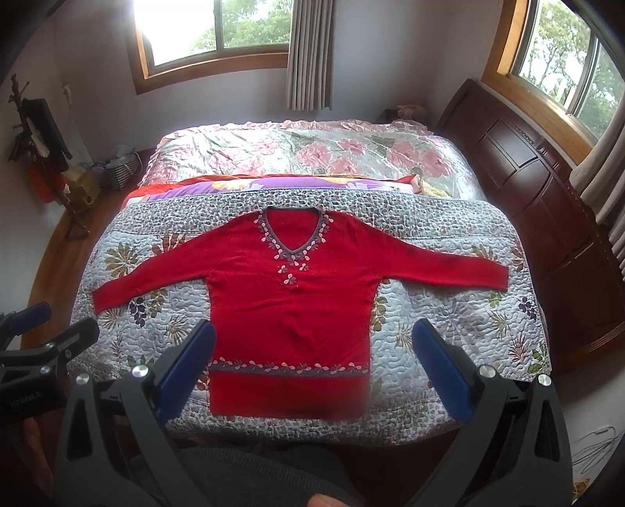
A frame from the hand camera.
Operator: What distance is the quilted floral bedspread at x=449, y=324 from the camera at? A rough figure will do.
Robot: It's about 23 inches away.
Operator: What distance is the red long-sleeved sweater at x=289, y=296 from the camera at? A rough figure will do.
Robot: It's about 23 inches away.
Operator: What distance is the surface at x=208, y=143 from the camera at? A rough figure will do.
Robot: It's about 50 inches away.
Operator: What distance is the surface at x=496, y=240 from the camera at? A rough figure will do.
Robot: It's about 25 inches away.
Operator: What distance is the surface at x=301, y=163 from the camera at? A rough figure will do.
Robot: It's about 48 inches away.
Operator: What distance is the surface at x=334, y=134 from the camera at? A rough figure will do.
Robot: It's about 54 inches away.
